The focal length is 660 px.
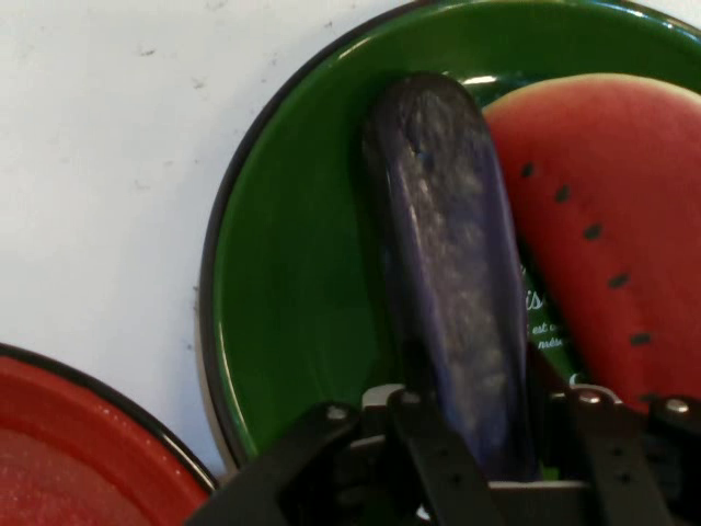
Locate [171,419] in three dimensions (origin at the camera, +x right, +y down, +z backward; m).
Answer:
(-0.061, 0.054, -0.227)

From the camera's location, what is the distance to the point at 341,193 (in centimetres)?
24.5

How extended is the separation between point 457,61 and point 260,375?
14.0 cm

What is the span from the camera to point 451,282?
0.179 meters

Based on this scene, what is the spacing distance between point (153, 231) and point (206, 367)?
6.9 cm

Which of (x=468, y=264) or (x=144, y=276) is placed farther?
(x=144, y=276)

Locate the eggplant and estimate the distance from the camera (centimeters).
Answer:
(449, 275), 18.0 centimeters

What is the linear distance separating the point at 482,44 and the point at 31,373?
194 mm

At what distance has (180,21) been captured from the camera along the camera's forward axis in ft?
0.912

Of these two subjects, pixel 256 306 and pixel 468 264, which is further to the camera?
pixel 256 306

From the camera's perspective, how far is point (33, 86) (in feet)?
0.871

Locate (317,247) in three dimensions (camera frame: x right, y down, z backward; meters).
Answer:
(-0.012, -0.006, -0.240)

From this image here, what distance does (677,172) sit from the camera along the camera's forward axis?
0.663 feet

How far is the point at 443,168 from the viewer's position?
18.9 cm

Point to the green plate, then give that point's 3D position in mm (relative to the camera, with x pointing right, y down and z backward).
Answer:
(290, 297), at (-21, 12, -232)

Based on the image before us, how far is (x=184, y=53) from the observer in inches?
10.76

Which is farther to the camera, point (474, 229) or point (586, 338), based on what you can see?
point (586, 338)

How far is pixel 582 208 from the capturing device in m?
0.218

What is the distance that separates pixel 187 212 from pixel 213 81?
0.058 metres

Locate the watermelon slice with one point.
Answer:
(613, 230)
